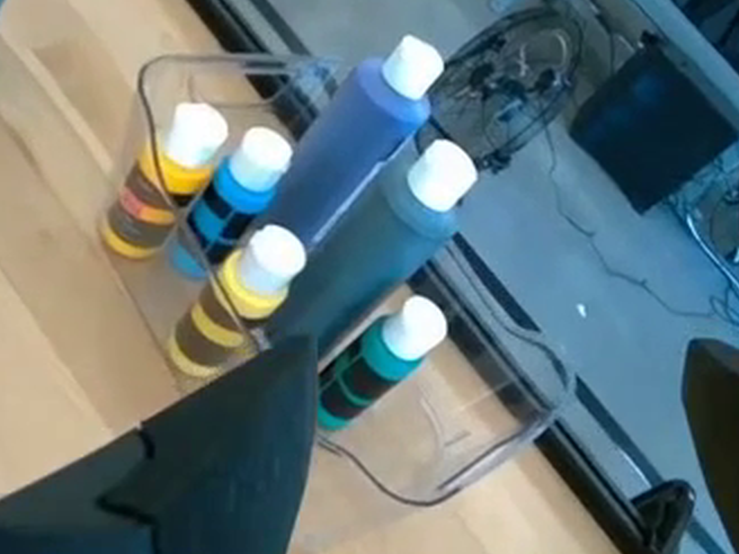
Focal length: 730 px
Give me the depth of the spot at pixel (650,451).
Options: 1.96 m | 1.23 m
-> 1.96 m
Give me the depth of the spot at pixel (717,280).
Options: 2.78 m | 1.57 m | 0.50 m | 0.88 m
-> 2.78 m
Give me the depth of the spot at pixel (467,93).
Options: 0.26 m | 1.98 m | 1.00 m | 0.51 m
-> 1.98 m
Give me the depth of the spot at pixel (494,79).
Options: 1.93 m | 1.22 m | 0.78 m | 3.03 m
-> 1.93 m
